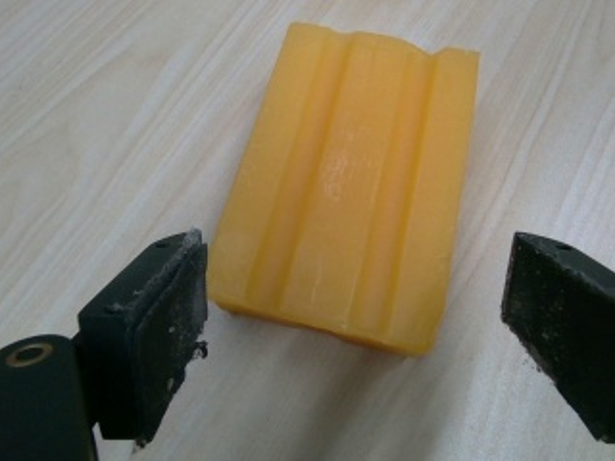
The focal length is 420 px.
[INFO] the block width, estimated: 0.069 meters
